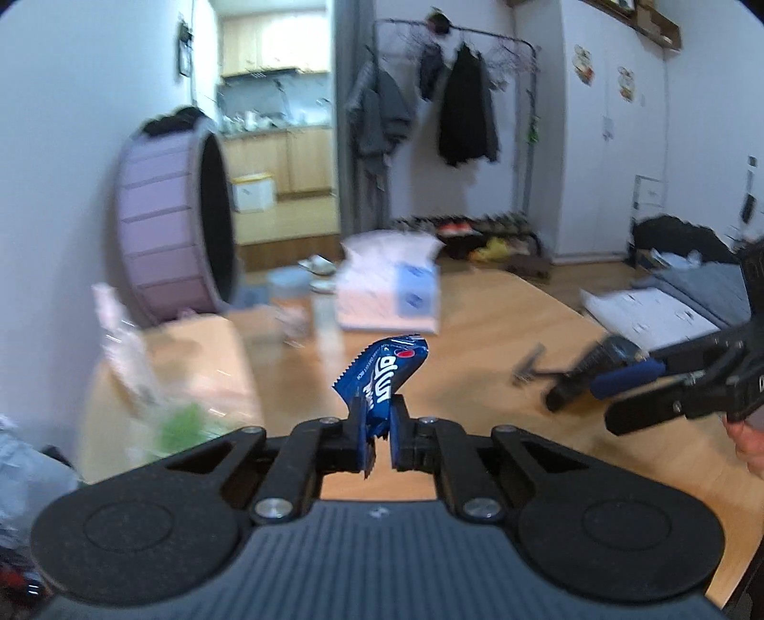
Question: How wide do my fingers need to spread to hold the blue-and-white tissue pack, in centimetres? Leave out the unit.
Answer: 11.8

Question: How far is the blue-and-white tissue pack from where the picture was taken, in centimetres? Leave out the unit.
Answer: 40.0

